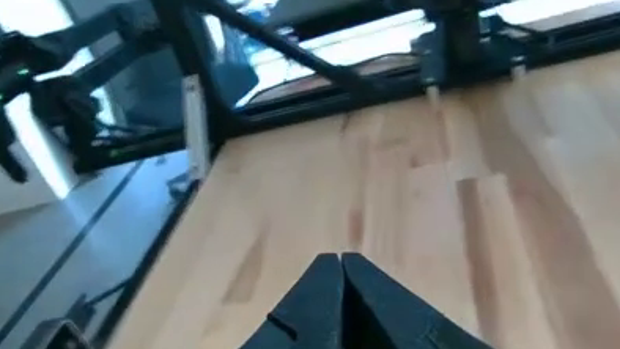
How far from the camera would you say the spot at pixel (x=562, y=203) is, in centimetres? ~42.5 centimetres
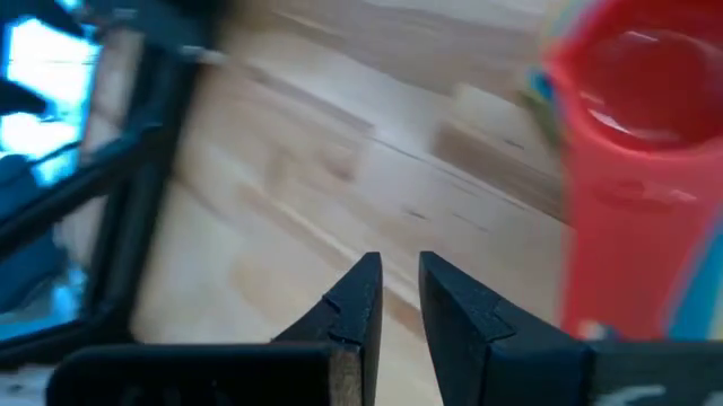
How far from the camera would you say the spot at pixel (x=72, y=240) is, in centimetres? ~43.7 centimetres
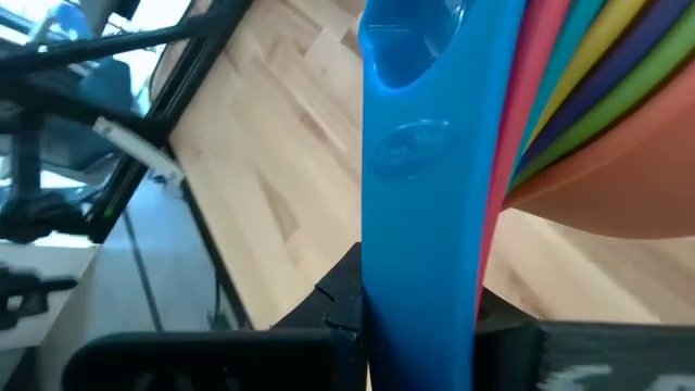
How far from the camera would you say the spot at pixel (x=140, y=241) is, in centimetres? ~229.4 centimetres
